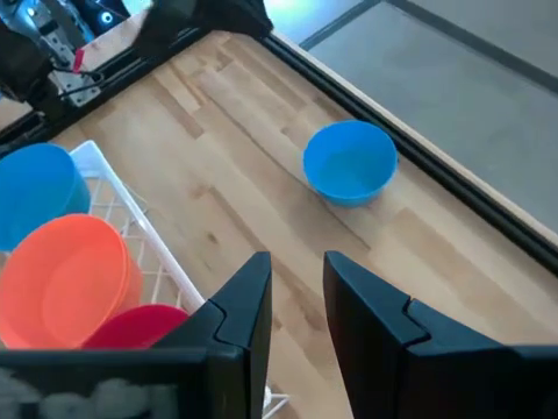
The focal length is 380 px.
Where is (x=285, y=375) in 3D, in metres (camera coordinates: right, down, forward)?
(0.007, 0.185, 0.425)

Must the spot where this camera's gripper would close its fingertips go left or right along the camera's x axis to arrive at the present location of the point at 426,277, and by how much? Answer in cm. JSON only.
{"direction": "right", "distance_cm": 16.4}

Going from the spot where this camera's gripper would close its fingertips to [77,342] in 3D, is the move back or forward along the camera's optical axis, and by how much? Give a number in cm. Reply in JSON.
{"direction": "forward", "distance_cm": 20.8}

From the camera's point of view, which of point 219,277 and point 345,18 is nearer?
point 219,277

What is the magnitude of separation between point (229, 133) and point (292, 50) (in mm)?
189

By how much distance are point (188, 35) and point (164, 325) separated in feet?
1.958

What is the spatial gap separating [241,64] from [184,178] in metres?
0.243

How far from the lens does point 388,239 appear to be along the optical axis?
0.477m

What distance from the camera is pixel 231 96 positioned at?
2.094 feet

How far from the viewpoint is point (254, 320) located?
0.067 meters

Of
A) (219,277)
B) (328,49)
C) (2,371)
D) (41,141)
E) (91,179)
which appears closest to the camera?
(2,371)

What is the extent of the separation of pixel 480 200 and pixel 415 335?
1.508 feet

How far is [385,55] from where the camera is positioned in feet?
5.758

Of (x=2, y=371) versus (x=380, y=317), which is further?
(x=380, y=317)

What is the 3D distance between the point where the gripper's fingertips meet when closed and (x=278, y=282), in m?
0.374

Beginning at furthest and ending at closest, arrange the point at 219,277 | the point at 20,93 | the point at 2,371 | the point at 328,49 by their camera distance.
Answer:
1. the point at 328,49
2. the point at 20,93
3. the point at 219,277
4. the point at 2,371

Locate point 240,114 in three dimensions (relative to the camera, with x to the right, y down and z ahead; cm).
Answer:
(-6.4, -15.4, 61.5)

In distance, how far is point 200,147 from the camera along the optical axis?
23.53 inches

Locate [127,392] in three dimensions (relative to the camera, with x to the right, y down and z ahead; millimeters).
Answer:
(-14, 16, 33)

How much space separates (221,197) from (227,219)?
3.8 cm

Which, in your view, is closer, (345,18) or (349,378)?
(349,378)

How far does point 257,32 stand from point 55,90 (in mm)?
470

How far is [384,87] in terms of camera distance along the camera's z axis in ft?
5.430

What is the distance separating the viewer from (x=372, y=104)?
0.567m

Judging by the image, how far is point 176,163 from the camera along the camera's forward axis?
59.1 centimetres

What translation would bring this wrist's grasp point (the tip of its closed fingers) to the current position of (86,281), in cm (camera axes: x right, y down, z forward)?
(-18.5, 4.8, 23.5)

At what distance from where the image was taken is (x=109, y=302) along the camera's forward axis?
1.071 feet
